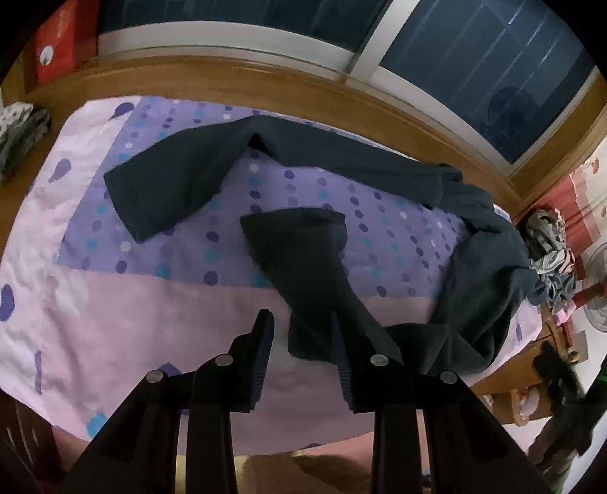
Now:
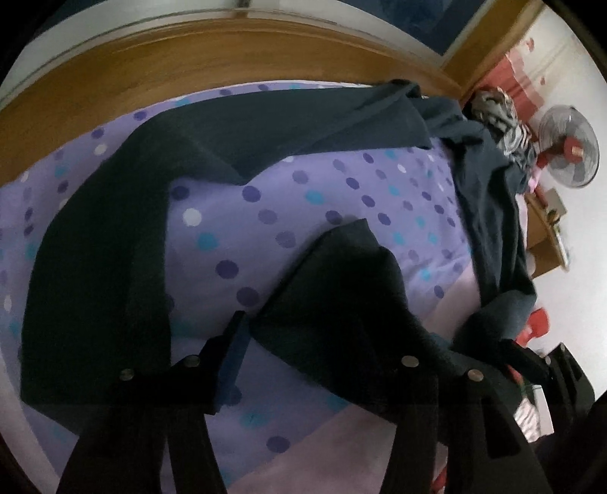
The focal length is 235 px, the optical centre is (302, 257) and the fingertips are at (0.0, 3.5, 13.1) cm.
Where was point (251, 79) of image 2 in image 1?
[327, 123]
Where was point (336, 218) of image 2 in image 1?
[328, 208]
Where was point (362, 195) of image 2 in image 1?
[357, 209]
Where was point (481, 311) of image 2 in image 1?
[414, 323]
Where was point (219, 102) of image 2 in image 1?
[300, 125]
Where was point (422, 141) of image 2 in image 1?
[428, 201]
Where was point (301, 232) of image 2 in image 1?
[303, 202]
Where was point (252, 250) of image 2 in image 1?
[272, 195]
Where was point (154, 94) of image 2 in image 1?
[268, 105]
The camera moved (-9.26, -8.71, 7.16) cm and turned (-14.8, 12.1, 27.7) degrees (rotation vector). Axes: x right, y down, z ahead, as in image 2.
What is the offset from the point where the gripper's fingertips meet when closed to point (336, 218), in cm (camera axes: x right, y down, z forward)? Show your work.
Match in image 1: (328, 208)
Lens distortion: small
Without the rotation = (328, 208) rotated by (14.8, -12.1, -27.7) degrees = (236, 146)
Disparity in x = 236 - 336 = -100 px
Pixels from centre = 236 - 302 = -66 px
Depth = (focal length * move right - pixels from centre * move ahead) / disparity = (235 * (-9.26) - (-66) * 7.16) / (-100) = (-2176.1 - (-472.56)) / (-100) = -1703.54 / (-100) = 17.0 cm
Right of the camera = (x - centre x) * depth / focal length = (336 - 302) * 17.0 / 235 = 2.5 cm
Down from the camera = (y - centre y) * depth / focal length = (218 - 257) * 17.0 / 235 = -2.8 cm
From the fingertips = (right, down, depth) - fingertips = (2.5, -2.8, 17.0) - (0.0, 3.5, 13.1) = (2.5, -6.3, 3.9) cm
Between the fingers? no
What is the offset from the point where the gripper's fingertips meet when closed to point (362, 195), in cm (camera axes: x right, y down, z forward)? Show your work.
Match in image 1: (357, 209)
Lens distortion: small
Without the rotation = (357, 209) rotated by (14.8, -12.1, -27.7) degrees = (265, 134)
Disparity in x = 265 - 362 = -97 px
Pixels from centre = 265 - 302 = -37 px
Depth = (focal length * move right - pixels from centre * move ahead) / disparity = (235 * (-9.26) - (-37) * 7.16) / (-97) = (-2176.1 - (-264.92)) / (-97) = -1911.18 / (-97) = 19.7 cm
Right of the camera ≈ 5.4 cm
Down from the camera ≈ -5.5 cm
From the fingertips = (right, down, depth) - fingertips = (5.4, -5.5, 19.7) - (0.0, 3.5, 13.1) = (5.4, -9.0, 6.6) cm
Between the fingers? no
